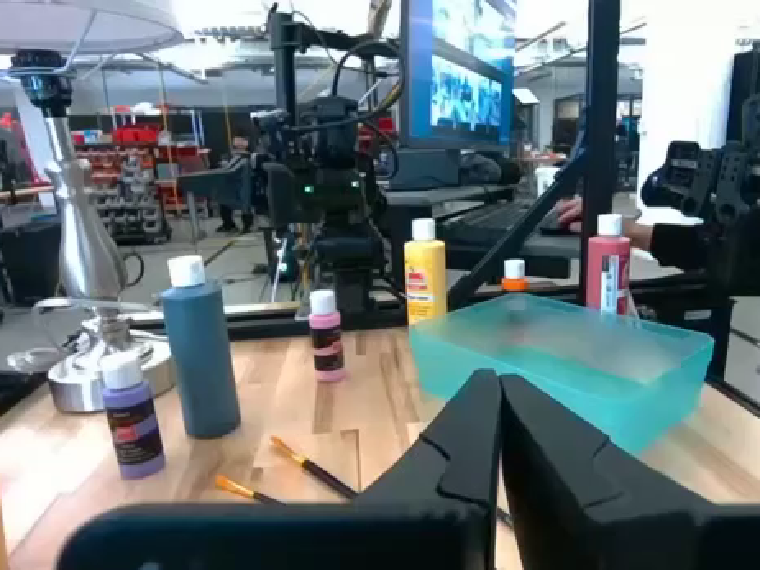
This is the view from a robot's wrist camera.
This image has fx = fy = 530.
The along-axis distance from the fingertips to the teal bottle at pixel [194, 314] works out to thirty-three centimetres.
The side-to-side move that centers the gripper on the purple bottle at pixel [125, 388] is twenty-seven centimetres left.
The approach-axis offset between the TCP and the purple bottle at pixel [125, 388] is twenty-seven centimetres.
The TCP must translate sideways to align with the teal bottle at pixel [194, 314], by twenty-three centimetres left.
